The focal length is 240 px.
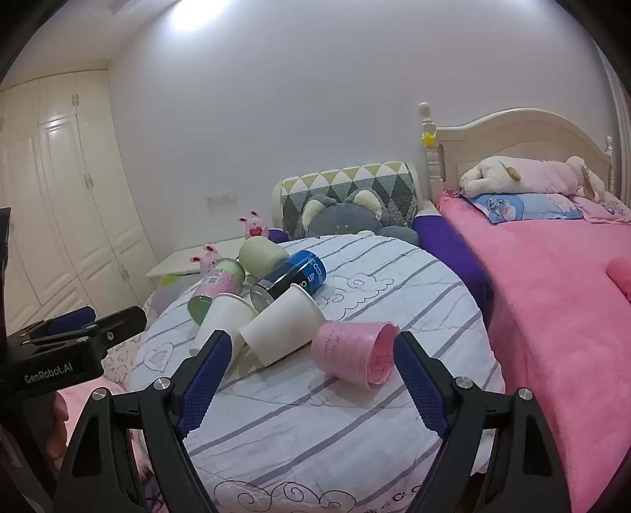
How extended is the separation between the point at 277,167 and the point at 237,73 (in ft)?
2.136

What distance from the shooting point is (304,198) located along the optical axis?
1.159 m

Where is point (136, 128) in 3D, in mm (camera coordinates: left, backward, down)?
(1351, -1271, -1095)

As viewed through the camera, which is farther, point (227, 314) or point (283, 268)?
point (283, 268)

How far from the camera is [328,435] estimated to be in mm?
179

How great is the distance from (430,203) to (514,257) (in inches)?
24.50

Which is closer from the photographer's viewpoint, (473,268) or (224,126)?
(473,268)

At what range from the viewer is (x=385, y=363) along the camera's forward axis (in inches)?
8.82

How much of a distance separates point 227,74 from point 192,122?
1.262 ft

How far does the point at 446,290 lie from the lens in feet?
1.019

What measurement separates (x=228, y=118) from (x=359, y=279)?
1.326 m

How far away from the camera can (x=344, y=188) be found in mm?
1100

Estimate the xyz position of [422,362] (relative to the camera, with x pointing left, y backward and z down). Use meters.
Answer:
(-0.043, -0.083, 0.036)

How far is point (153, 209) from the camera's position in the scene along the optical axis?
64.11 inches

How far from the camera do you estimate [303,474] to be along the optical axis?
0.488 feet

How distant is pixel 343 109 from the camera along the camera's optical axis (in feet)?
3.430

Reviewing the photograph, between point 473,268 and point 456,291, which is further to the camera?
point 473,268
